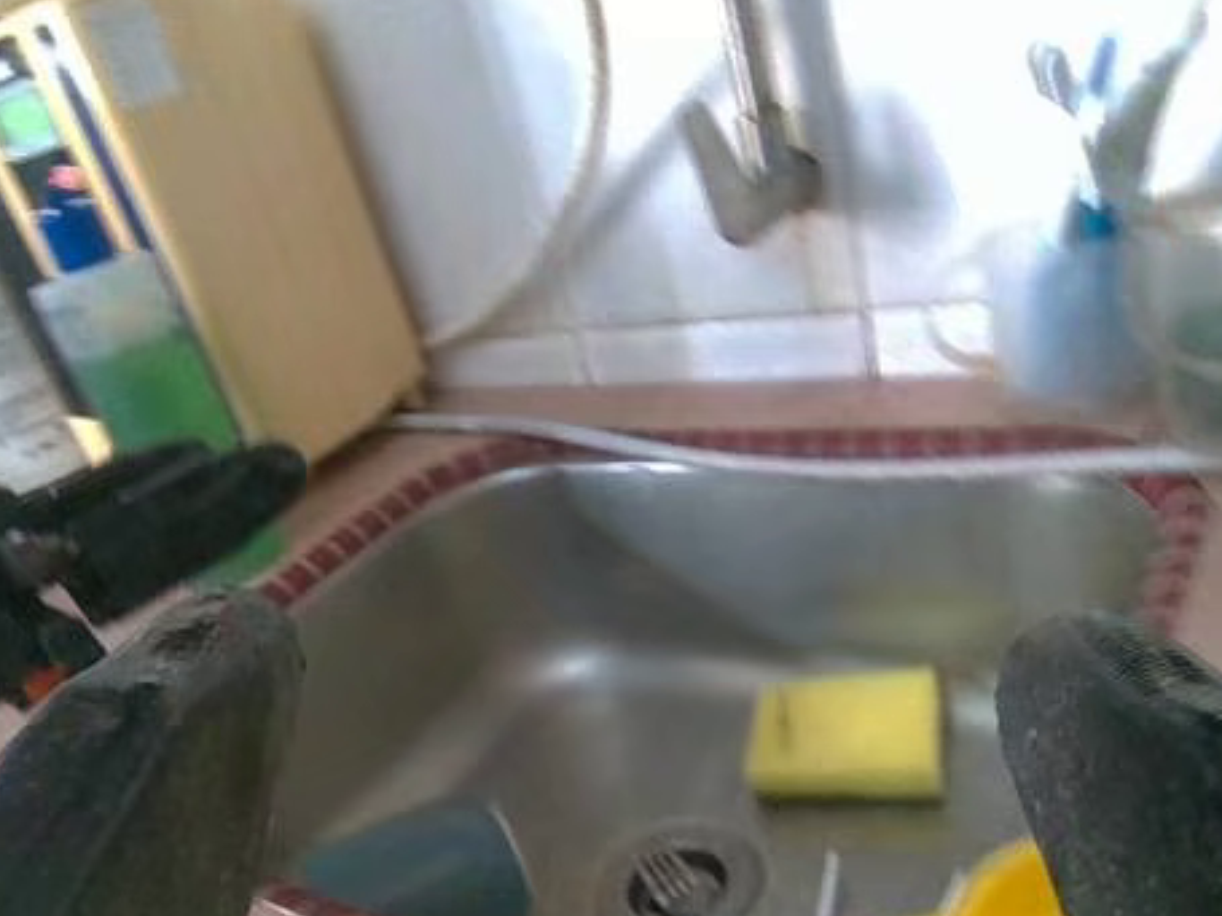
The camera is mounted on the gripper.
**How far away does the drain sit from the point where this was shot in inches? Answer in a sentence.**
Its depth is about 21.3 inches.

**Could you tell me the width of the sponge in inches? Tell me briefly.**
Something like 3.7 inches.

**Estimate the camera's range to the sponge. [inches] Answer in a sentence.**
It's 21.4 inches away.

